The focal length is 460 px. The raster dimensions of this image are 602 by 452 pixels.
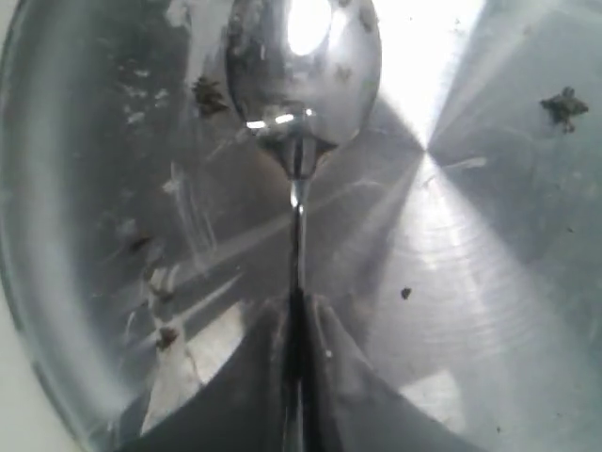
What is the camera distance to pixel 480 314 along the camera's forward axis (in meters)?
0.131

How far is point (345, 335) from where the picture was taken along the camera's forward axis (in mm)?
95

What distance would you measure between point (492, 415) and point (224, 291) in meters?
0.083

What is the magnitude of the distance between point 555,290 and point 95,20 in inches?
5.92

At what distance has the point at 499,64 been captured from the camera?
0.428ft

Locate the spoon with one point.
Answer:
(303, 67)

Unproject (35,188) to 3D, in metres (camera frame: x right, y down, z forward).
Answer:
(-0.075, -0.005, 0.133)

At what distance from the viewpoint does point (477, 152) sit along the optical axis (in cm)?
13.1

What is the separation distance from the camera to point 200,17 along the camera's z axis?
0.431 ft

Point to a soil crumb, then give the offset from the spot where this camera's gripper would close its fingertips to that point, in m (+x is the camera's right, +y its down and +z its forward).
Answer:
(564, 104), offset (0.073, -0.060, 0.008)

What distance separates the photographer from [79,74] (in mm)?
134

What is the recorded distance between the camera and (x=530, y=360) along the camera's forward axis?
0.131 meters

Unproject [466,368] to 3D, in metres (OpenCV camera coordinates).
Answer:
(0.047, 0.045, 0.131)

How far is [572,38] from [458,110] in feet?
0.116

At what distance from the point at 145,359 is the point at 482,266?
9.8 cm

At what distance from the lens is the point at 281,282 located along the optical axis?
0.129 m
